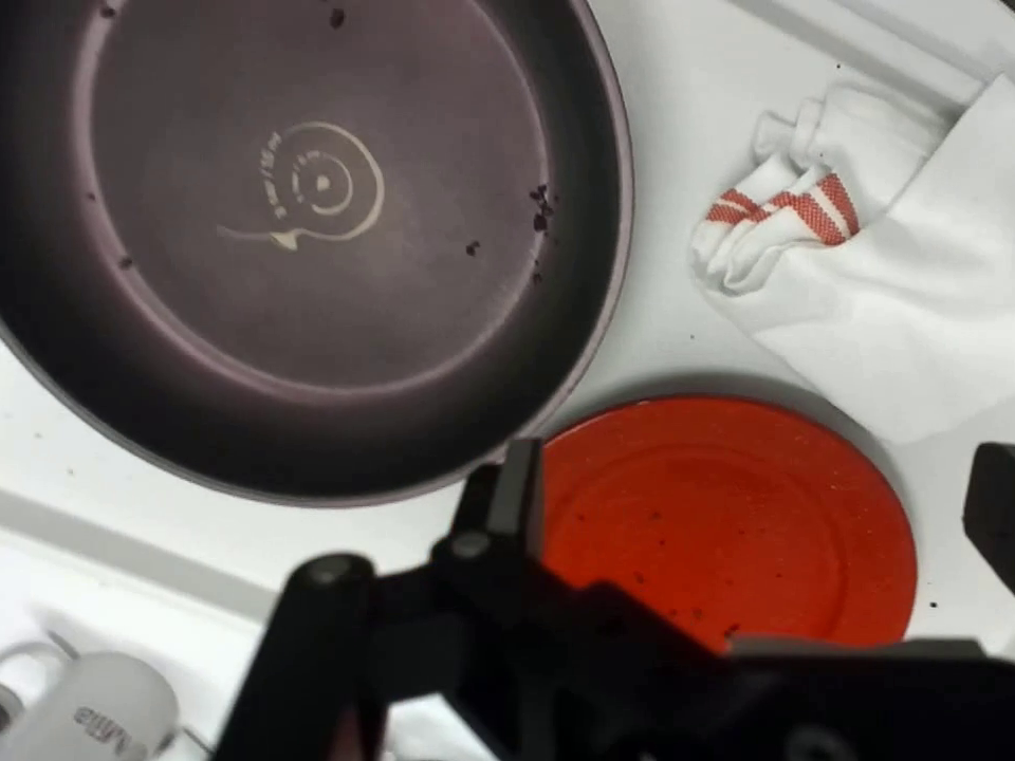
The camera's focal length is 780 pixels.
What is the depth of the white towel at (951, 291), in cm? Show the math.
Actual size ≈ 17.8 cm
Edges: (853, 90), (1004, 400)
Apparent size = √((1004 − 853)² + (400 − 90)²) = 345 px
Distance from the camera = focal length × actual size ÷ apparent size = 780 × 17.8 ÷ 345 = 40.2 cm
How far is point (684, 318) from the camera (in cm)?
41.6
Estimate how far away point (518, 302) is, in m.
0.41
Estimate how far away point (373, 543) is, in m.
0.47
